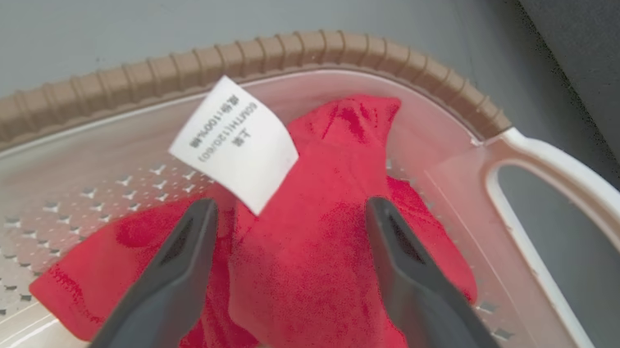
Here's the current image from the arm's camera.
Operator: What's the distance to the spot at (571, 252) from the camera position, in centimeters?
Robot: 32.4
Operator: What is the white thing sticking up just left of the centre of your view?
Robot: It is a tag with printed writing on it.
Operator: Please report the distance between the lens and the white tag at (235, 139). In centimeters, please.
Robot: 10.1
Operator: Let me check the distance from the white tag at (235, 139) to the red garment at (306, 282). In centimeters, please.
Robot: 4.2
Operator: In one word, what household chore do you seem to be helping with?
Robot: Laundry
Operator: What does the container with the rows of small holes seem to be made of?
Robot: It seems to be made of plastic.
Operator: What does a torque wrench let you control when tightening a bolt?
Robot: How tight it gets
